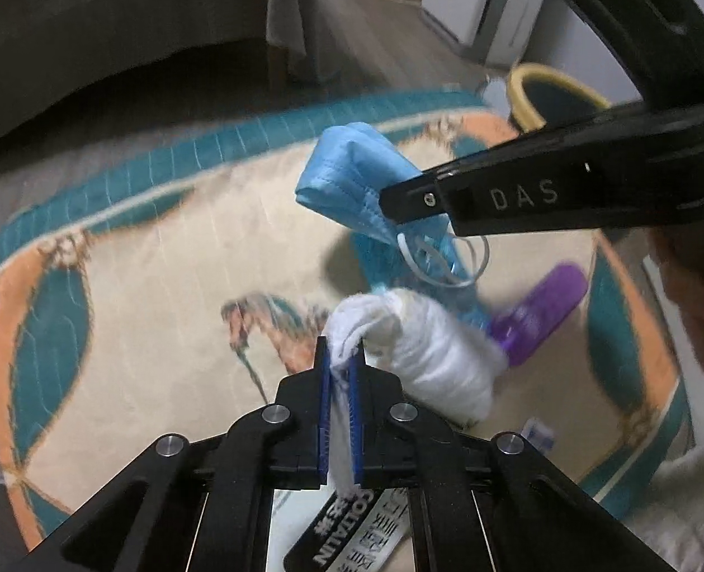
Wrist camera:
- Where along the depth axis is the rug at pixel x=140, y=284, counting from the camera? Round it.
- The depth is 0.19 metres.
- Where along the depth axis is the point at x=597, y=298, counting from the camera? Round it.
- The depth is 0.22 metres.
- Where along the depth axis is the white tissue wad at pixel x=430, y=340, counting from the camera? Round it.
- The depth is 0.14 metres.
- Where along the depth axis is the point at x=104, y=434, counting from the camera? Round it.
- The depth is 0.15 metres.
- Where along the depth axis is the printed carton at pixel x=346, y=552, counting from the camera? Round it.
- The depth is 0.13 metres.
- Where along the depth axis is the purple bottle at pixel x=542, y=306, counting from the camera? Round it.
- The depth is 0.18 metres.
